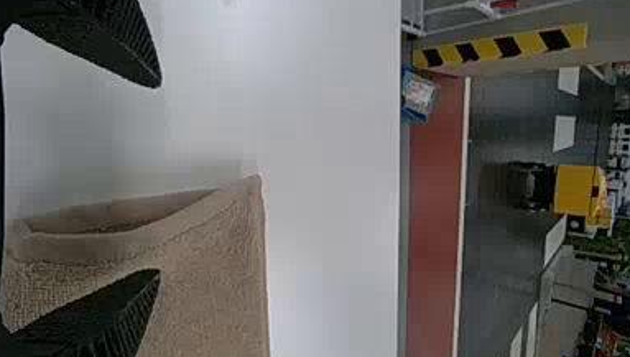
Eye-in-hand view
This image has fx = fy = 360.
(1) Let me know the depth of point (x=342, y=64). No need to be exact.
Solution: 14in
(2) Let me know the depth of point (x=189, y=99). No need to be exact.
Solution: 10in
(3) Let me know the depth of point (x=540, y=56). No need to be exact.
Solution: 74in
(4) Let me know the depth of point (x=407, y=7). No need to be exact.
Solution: 72in
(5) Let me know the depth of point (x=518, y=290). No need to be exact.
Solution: 181in
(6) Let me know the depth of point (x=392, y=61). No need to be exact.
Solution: 16in
